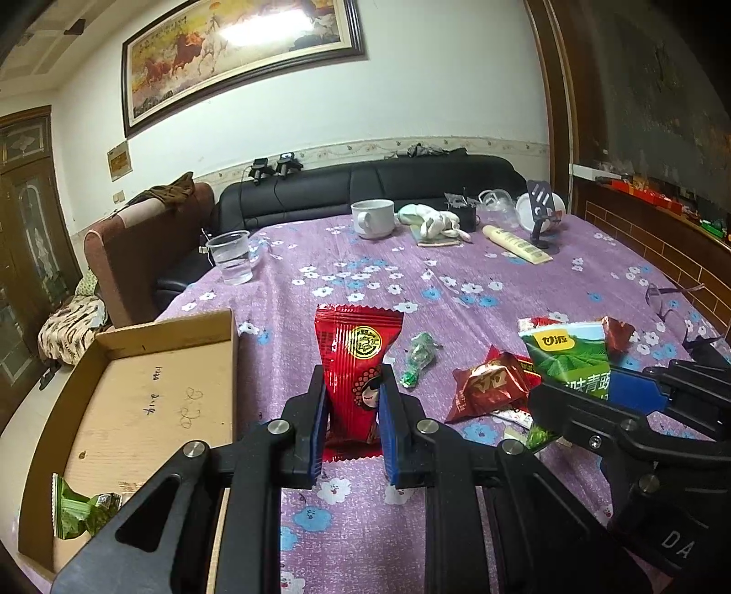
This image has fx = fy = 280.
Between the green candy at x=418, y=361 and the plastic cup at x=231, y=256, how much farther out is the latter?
0.186 meters
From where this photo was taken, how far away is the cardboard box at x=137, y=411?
0.193 meters
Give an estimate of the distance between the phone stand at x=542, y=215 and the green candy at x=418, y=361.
0.395 meters
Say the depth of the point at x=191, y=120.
1.447 meters
